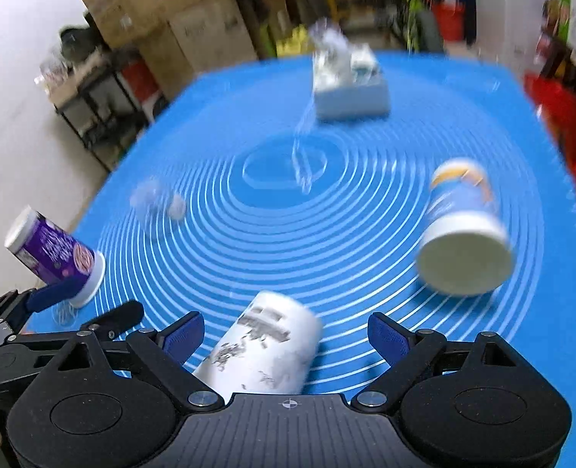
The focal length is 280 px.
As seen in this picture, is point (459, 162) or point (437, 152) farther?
point (437, 152)

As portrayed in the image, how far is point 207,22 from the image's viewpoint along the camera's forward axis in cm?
83.0

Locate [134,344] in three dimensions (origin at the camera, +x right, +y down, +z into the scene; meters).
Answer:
(-0.048, 0.034, 0.075)

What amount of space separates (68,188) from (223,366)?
4.495 ft

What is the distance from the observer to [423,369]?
66mm

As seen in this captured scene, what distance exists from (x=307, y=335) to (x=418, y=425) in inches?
4.73

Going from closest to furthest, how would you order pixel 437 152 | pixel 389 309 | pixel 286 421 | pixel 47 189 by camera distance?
pixel 286 421 → pixel 389 309 → pixel 437 152 → pixel 47 189

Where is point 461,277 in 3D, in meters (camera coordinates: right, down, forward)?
(0.113, 0.027, 0.160)

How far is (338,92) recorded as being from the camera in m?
0.299

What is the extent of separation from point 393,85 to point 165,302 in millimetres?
409

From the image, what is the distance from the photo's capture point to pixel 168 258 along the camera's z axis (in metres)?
0.281

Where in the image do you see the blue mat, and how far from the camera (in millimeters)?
(328, 225), 250 millimeters

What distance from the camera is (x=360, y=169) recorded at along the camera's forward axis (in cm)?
27.9

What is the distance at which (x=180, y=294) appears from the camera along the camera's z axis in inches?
9.86

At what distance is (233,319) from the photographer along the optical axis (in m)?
0.222

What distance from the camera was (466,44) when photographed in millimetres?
1330

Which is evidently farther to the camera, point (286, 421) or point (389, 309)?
point (389, 309)

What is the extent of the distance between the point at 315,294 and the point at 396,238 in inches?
3.17
